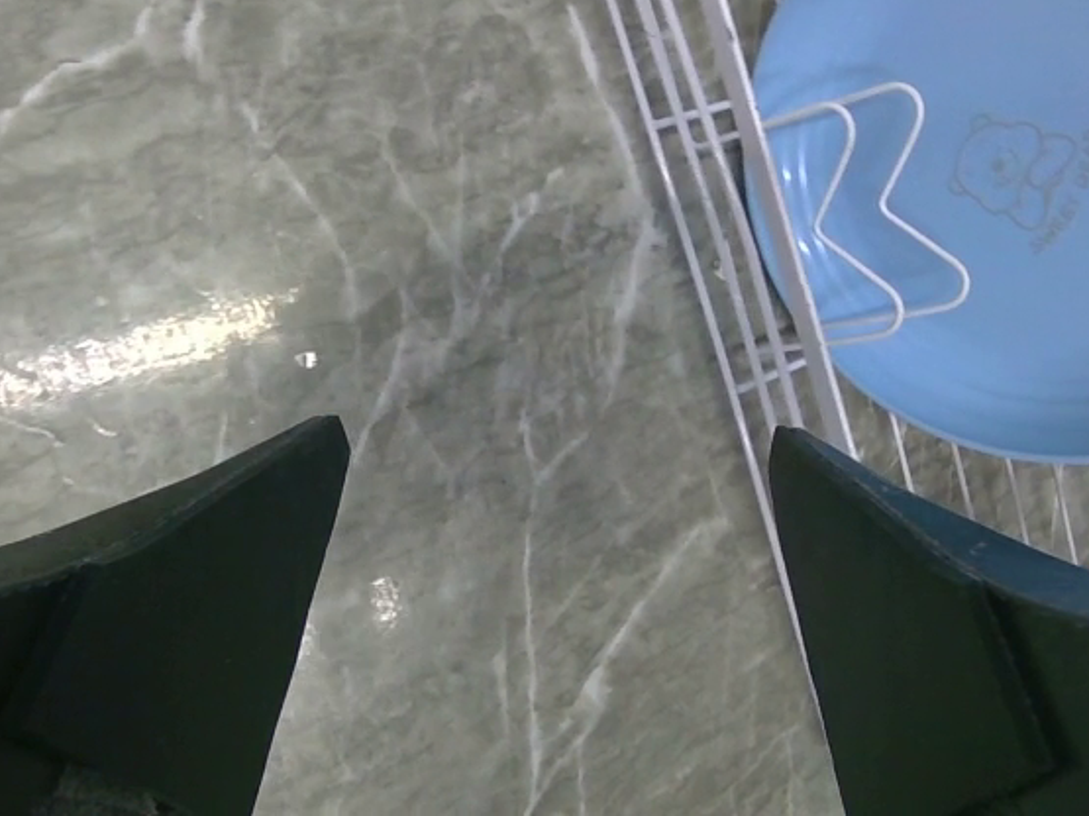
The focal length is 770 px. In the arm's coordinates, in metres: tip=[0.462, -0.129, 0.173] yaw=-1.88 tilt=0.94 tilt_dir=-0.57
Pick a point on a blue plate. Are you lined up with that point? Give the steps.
Blue plate: at (1044, 2)
Where the gripper would land if lowered vertically: (438, 401)
Offset right in the picture ≈ 0.166 m
Offset up in the picture ≈ 0.128 m
Picture right, in the arm's axes = (cos(yaw), sin(yaw)) = (cos(-1.88), sin(-1.88)) = (-0.304, -0.953)
Picture up, in the arm's axes = (-sin(yaw), cos(yaw)) = (0.953, -0.304)
Move = offset right × picture right + offset up × picture up = 0.166 × (-0.304, -0.953) + 0.128 × (0.953, -0.304) = (0.072, -0.197) m
New position = tip + move = (0.462, -0.129) + (0.072, -0.197) = (0.534, -0.326) m
Length of the move = √(0.072² + (-0.197)²) = 0.210 m
Lined up (within 0.02 m)? 0.210 ≥ 0.02, so no
